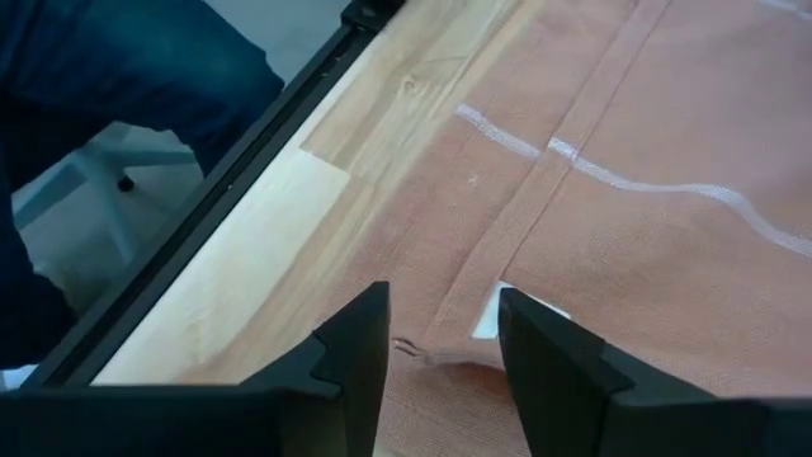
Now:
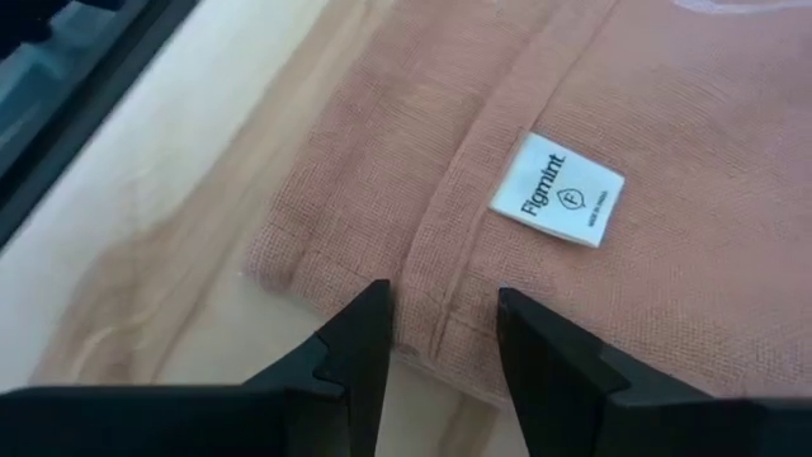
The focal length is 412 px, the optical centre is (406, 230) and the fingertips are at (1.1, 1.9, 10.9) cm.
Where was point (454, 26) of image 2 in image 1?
[444, 199]
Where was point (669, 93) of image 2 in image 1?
[601, 255]
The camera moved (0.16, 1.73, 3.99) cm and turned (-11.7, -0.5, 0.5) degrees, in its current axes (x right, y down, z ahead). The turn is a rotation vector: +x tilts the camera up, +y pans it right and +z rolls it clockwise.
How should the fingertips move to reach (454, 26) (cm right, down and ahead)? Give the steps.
Match in image 1: (444, 199)
Lens distortion: small
With the camera's turn undone = (444, 199) rotated by (11.7, 0.5, -0.5) degrees = (448, 111)
Shift in y = 111 - 26 = 85 px
Pixels from centre = 111 - 230 = -119 px
Depth = (focal length * move down - pixels from centre * move ahead) / shift = (412 * 1.73 - (-119) * 3.99) / 85 = (712.76 - (-474.81)) / 85 = 1187.57 / 85 = 14.0 cm
Right of the camera = (x - centre x) * depth / focal length = (454 - 406) * 14.0 / 412 = 1.6 cm
Down from the camera = (y - centre y) * depth / focal length = (26 - 230) * 14.0 / 412 = -6.9 cm
Offset = (right, down, depth) - fingertips = (1.6, -6.9, 14.0) - (1.1, 1.9, 10.9) = (0.5, -8.8, 3.1) cm
Between the fingers? no
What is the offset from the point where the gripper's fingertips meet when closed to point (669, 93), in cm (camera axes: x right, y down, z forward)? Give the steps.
Match in image 1: (601, 255)
Lens distortion: small
With the camera's turn undone = (601, 255) rotated by (11.7, 0.5, -0.5) degrees = (607, 169)
Shift in y = 169 - 93 = 76 px
Pixels from centre = 169 - 230 = -61 px
Depth = (focal length * move down - pixels from centre * move ahead) / shift = (412 * 1.73 - (-61) * 3.99) / 76 = (712.76 - (-243.39)) / 76 = 956.15 / 76 = 12.6 cm
Right of the camera = (x - centre x) * depth / focal length = (669 - 406) * 12.6 / 412 = 8.0 cm
Down from the camera = (y - centre y) * depth / focal length = (93 - 230) * 12.6 / 412 = -4.2 cm
Offset = (right, down, depth) - fingertips = (8.0, -4.2, 12.6) - (1.1, 1.9, 10.9) = (6.9, -6.1, 1.7) cm
Between the fingers? no
